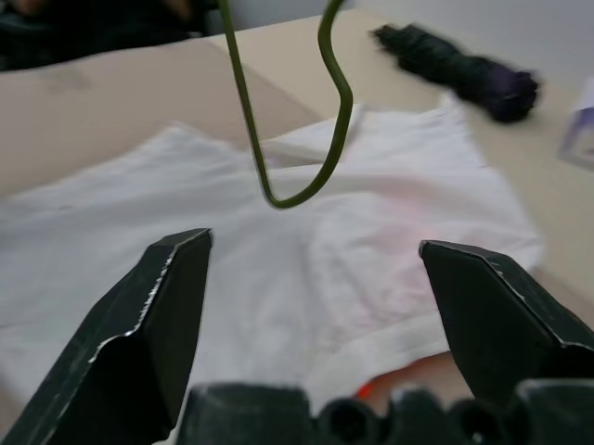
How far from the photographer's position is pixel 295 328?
0.841ft

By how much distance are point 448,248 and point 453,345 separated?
0.89 inches

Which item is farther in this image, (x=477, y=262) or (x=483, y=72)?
(x=483, y=72)

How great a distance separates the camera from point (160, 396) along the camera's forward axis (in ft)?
0.206

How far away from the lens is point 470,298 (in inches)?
3.09

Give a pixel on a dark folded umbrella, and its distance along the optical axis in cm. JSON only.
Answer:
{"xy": [459, 67], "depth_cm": 49.4}

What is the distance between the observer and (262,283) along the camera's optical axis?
28.8 centimetres

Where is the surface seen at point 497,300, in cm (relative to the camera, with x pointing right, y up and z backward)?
(3.8, -1.6, -6.9)

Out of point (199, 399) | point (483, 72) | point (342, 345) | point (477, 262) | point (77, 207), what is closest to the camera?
point (199, 399)

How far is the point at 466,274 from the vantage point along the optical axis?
81mm

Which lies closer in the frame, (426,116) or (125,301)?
(125,301)

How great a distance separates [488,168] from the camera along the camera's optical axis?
0.429 metres

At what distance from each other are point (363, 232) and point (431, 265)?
231 millimetres

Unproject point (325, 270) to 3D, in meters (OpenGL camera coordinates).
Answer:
(0.025, -0.041, -0.294)

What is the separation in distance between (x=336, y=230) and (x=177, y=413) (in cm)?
26.8

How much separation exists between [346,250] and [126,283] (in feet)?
0.843

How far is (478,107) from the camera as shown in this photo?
0.532 meters

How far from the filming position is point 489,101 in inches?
18.88
